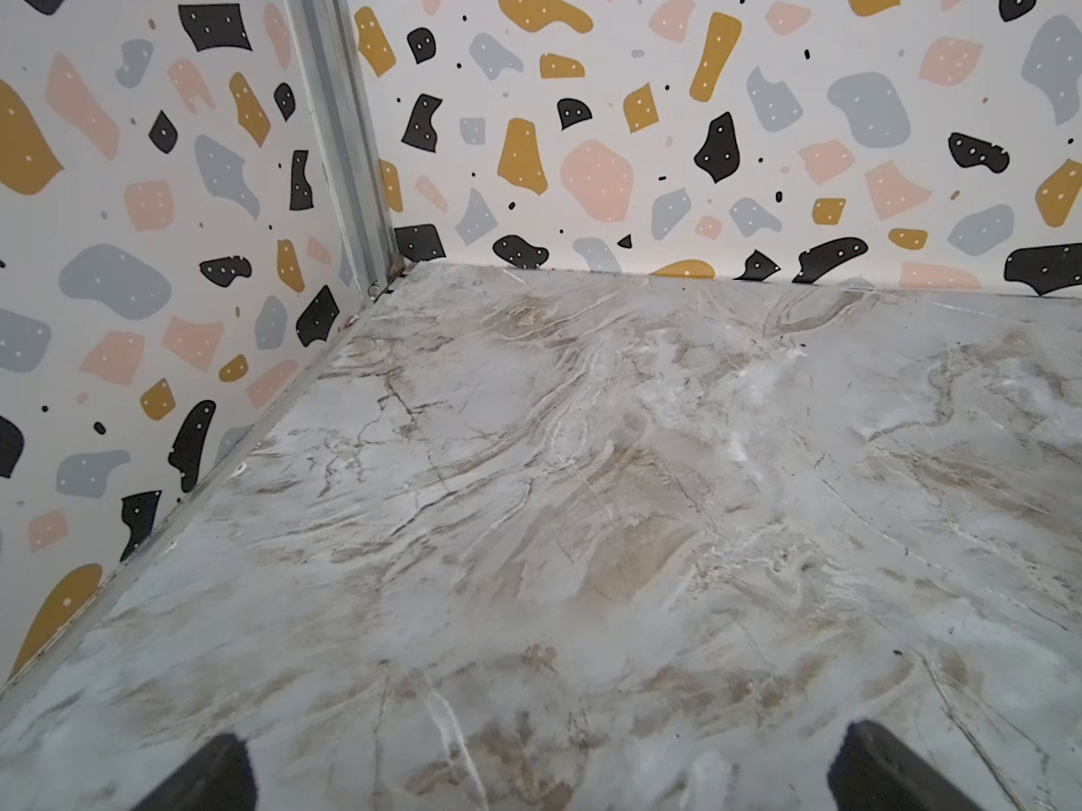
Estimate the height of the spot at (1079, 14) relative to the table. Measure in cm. 14.8 cm
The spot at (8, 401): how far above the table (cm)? 6.0 cm
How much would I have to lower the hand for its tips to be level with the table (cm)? 10.8 cm
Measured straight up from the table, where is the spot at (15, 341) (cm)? 8.0 cm
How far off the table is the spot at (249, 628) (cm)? 0.0 cm
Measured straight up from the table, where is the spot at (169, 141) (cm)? 13.1 cm
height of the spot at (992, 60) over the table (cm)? 12.7 cm
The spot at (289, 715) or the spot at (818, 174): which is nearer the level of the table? the spot at (289, 715)
